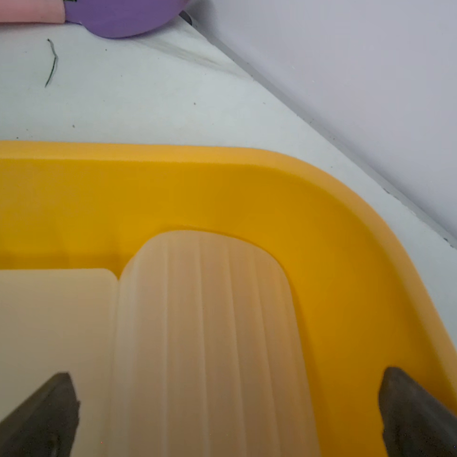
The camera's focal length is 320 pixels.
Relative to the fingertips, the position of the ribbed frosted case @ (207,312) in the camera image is higher.
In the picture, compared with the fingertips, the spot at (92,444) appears lower.
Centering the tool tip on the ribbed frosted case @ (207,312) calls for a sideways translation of 8 millimetres left.
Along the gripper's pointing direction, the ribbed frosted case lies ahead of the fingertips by 39 millimetres.
